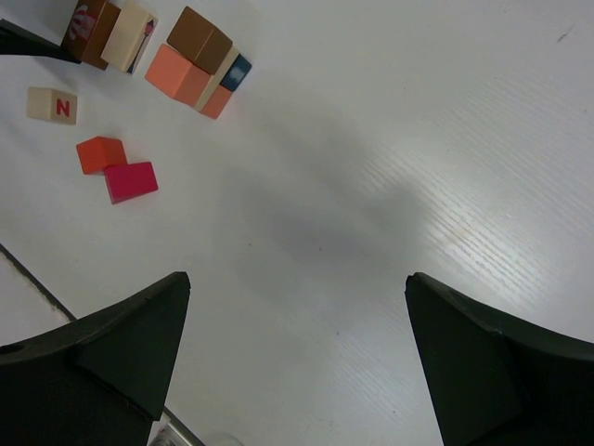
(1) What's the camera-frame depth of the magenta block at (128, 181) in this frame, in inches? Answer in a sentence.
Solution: In camera coordinates, the magenta block at (128, 181) has a depth of 13.7 in.
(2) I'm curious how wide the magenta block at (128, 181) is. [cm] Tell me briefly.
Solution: In reality, the magenta block at (128, 181) is 4.3 cm wide.
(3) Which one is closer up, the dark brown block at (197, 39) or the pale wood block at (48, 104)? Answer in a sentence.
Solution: Between the dark brown block at (197, 39) and the pale wood block at (48, 104), the one that comes first in depth is the dark brown block.
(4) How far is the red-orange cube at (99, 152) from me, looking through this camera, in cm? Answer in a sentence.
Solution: The z-distance from the camera to the red-orange cube at (99, 152) is 33.9 cm.
